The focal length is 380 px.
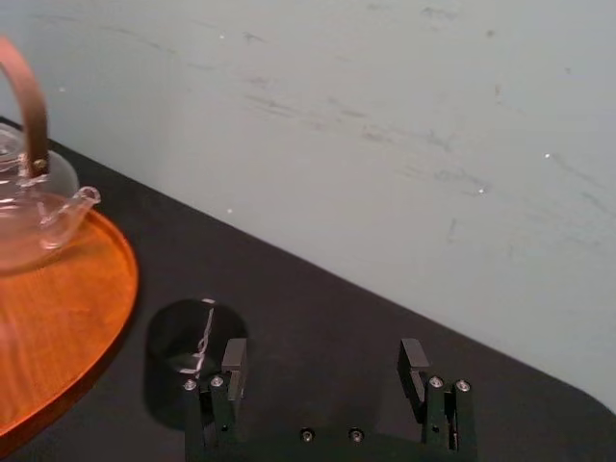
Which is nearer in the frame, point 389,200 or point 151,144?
point 389,200

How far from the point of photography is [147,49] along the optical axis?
44.4 centimetres

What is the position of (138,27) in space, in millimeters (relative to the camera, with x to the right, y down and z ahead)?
(-200, -244, 437)

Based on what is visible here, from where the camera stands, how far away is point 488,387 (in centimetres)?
36.7

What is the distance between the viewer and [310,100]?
396 mm

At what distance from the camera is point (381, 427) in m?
0.295

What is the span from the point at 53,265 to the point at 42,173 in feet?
0.289

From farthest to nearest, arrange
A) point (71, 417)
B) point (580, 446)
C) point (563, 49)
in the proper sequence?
point (580, 446), point (563, 49), point (71, 417)

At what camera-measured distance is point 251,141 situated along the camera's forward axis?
0.440 metres

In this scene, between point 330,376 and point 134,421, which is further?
point 330,376

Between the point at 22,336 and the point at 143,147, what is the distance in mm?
300

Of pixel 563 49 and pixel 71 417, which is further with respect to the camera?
pixel 563 49

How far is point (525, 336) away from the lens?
0.410m

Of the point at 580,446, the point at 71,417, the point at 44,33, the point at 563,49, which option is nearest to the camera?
the point at 71,417

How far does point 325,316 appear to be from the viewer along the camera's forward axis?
39.2cm

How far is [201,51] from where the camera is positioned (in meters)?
0.419

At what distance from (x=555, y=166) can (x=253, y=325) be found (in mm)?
310

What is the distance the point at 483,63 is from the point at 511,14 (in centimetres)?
3.9

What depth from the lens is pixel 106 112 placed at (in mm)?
504

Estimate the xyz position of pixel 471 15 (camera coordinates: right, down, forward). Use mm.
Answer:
(136, -187, 318)

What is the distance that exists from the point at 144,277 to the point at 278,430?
196 millimetres

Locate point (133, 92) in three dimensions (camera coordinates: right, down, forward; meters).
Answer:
(-0.223, -0.182, 0.475)

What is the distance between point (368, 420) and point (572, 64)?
1.086ft
